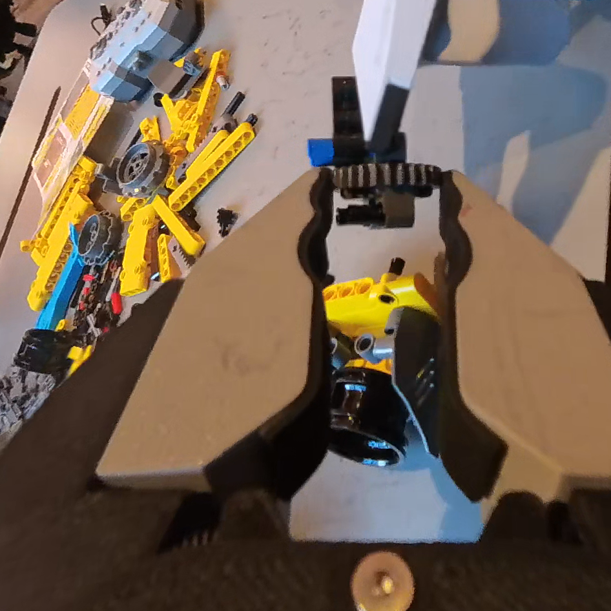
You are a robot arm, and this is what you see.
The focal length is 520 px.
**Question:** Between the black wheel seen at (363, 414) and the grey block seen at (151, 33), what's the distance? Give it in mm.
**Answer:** 324 mm

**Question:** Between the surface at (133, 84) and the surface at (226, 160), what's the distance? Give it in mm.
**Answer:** 156 mm

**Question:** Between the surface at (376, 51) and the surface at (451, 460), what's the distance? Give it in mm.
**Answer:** 85 mm

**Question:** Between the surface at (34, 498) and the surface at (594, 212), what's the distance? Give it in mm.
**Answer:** 152 mm

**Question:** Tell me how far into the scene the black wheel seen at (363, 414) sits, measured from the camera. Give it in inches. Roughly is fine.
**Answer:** 7 in

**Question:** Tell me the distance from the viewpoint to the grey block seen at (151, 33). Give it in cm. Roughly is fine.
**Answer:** 36 cm

